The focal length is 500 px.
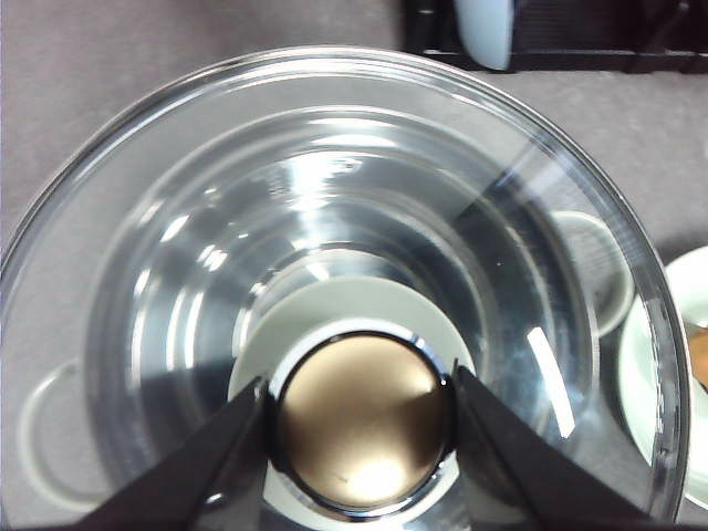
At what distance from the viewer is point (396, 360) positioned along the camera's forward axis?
118 mm

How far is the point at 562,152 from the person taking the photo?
0.636ft

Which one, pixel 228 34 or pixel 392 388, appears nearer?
pixel 392 388

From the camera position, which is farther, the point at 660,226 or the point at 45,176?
the point at 660,226

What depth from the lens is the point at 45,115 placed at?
0.376 meters

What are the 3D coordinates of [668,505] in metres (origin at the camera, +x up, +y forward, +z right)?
(-0.084, 0.176, 0.105)

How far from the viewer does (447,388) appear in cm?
11.8

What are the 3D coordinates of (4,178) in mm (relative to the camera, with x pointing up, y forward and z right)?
(63, 368, -265)

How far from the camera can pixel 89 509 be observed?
0.214 m

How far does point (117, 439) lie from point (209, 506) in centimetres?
15.5

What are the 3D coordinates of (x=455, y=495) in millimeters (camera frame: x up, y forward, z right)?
(-82, 179, 31)

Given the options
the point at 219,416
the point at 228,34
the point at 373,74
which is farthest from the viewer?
the point at 228,34

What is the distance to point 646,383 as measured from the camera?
1.255 ft

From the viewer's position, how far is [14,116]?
375mm

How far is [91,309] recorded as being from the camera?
196mm

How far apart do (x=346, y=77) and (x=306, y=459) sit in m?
0.137

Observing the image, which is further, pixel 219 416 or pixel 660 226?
pixel 660 226

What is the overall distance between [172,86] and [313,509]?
14.5cm

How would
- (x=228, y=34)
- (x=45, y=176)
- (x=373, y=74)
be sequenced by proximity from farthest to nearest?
(x=228, y=34)
(x=45, y=176)
(x=373, y=74)

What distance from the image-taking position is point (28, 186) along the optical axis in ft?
1.209

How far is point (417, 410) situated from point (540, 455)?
3.3 cm

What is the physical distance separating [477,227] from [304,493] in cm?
17.8

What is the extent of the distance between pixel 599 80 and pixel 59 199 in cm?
40.9
